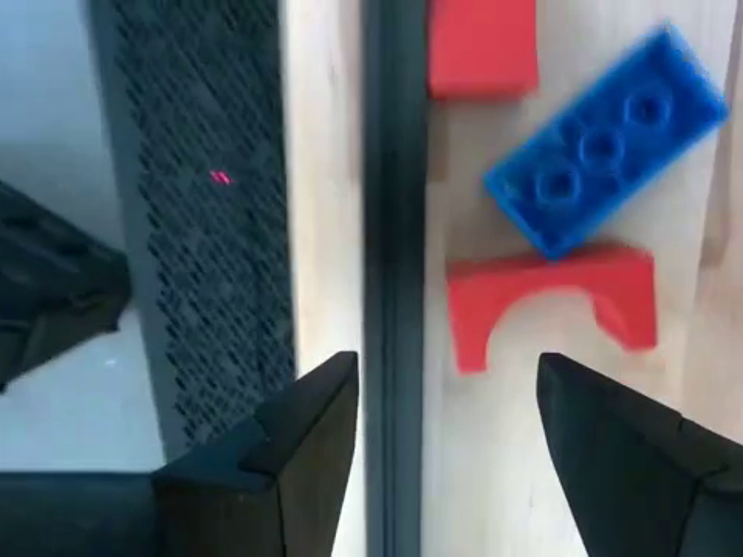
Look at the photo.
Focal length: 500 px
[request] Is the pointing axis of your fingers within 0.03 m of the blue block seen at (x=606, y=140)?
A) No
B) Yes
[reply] A)
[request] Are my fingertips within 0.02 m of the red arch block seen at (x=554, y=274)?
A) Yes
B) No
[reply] B)
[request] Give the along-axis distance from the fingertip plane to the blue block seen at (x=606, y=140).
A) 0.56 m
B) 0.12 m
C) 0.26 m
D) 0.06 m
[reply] D)
